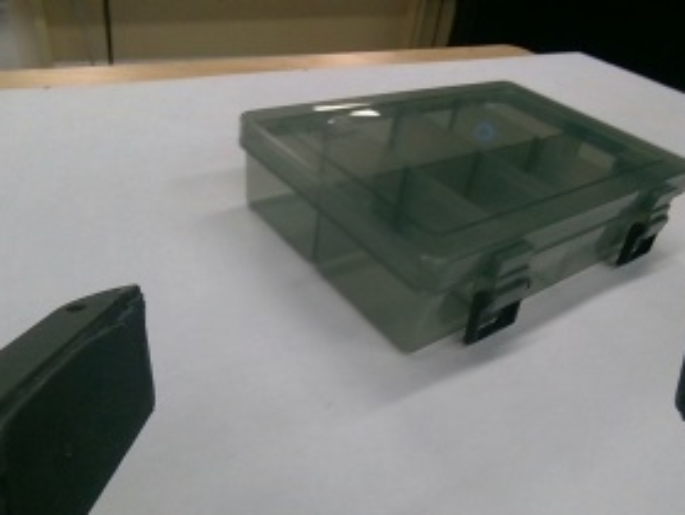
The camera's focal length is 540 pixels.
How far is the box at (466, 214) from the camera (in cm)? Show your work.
Physical span ≈ 20.3 cm
Endpoints: (281, 236), (683, 189)
Span in pixels = √((683 - 281)² + (236 - 189)²) = 405 px
Depth = focal length · physical span / span in pixels = 540 · 20.3 / 405 = 27.1 cm
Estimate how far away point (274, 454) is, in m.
0.166
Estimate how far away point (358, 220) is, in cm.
19.8
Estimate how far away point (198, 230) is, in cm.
25.3
